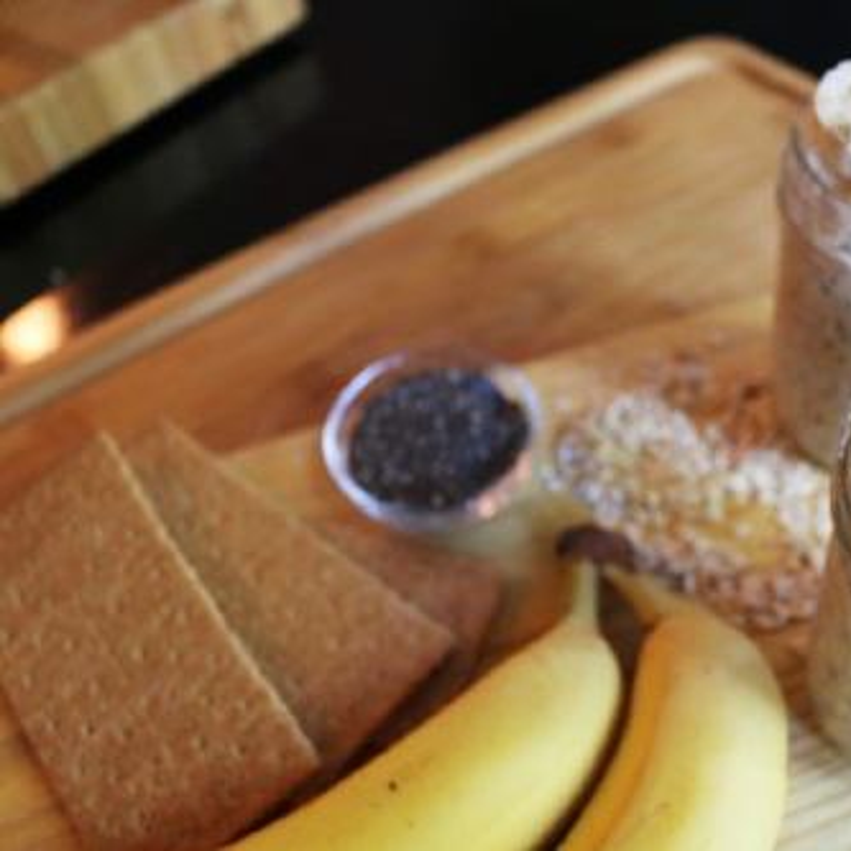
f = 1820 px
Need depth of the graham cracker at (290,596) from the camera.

About 17.2 inches.

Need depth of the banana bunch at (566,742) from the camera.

About 15.2 inches.

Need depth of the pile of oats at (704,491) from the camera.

About 18.4 inches.

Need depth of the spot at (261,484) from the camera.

About 18.4 inches.

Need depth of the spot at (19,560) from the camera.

About 17.4 inches.

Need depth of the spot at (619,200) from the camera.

About 21.1 inches.

